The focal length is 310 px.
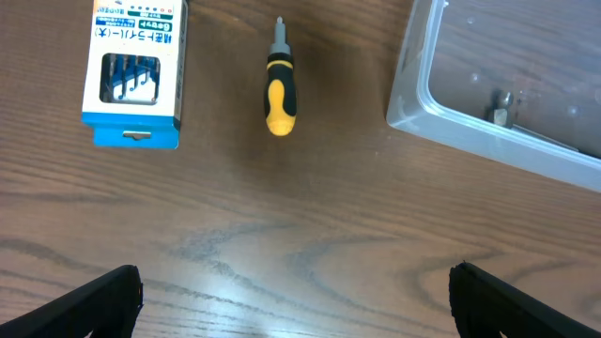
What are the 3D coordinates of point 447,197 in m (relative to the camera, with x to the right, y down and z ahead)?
(0.148, 0.029, 0.312)

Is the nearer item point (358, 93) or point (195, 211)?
point (195, 211)

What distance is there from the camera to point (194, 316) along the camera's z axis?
27.5 centimetres

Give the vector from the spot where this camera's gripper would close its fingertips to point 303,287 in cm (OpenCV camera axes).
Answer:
(0.1, 7.8, 19.3)

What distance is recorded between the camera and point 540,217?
0.322 metres

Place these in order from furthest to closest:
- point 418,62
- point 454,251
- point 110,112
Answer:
point 454,251 > point 110,112 > point 418,62

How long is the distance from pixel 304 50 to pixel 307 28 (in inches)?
0.91

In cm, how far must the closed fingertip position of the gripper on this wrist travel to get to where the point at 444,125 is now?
19.4

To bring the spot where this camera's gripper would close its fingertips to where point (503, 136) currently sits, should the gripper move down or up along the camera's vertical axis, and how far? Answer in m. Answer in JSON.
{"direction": "up", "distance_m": 0.058}

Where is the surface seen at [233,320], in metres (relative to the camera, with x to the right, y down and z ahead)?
(-0.064, 0.139, 0.279)

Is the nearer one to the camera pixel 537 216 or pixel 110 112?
pixel 110 112

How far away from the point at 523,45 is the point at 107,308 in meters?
0.429

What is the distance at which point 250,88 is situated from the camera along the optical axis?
298mm

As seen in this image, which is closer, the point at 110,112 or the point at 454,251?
the point at 110,112

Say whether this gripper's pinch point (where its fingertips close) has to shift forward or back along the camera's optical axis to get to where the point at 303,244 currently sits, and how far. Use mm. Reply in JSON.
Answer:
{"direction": "forward", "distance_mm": 196}

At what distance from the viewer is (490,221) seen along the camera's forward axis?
0.316 m

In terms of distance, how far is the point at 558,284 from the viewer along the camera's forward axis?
318mm

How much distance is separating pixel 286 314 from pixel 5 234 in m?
0.258

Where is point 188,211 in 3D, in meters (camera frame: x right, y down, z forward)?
(-0.107, 0.039, 0.282)

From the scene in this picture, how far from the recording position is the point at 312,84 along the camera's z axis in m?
0.305

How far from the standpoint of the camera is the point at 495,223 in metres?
0.316

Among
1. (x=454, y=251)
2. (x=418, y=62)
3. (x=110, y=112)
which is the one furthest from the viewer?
(x=454, y=251)

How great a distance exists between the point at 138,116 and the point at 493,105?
35.4cm

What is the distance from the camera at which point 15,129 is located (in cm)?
27.0

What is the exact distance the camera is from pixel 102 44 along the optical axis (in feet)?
0.857

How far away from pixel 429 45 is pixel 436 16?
0.077 feet

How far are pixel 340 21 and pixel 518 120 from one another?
0.723 ft
